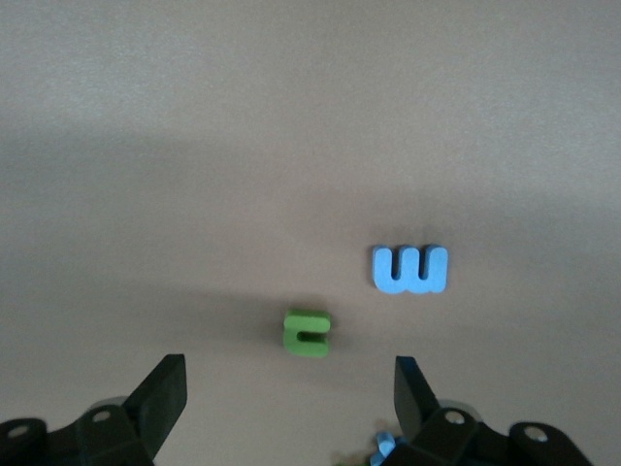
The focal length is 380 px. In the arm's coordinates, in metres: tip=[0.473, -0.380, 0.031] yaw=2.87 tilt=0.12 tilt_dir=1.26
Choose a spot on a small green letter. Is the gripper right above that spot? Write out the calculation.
Small green letter: pixel (307, 332)
Where the gripper would land: (294, 342)
Error right in the image ≈ 0.007 m
Error up in the image ≈ 0.002 m
Image right, in the arm's axes = (cos(yaw), sin(yaw)) = (cos(2.87), sin(2.87)) = (-0.963, 0.268)
Image up, in the arm's axes = (-sin(yaw), cos(yaw)) = (-0.268, -0.963)
Move = error right × image right + error up × image up = 0.007 × (-0.963, 0.268) + 0.002 × (-0.268, -0.963) = (-0.007, 0.000) m
New position = tip + move = (0.473, -0.380) + (-0.007, 0.000) = (0.466, -0.380) m
Distance to move = √((-0.007)² + 0.000²) = 0.007 m
Lined up (within 0.02 m)? 0.007 < 0.02, so yes
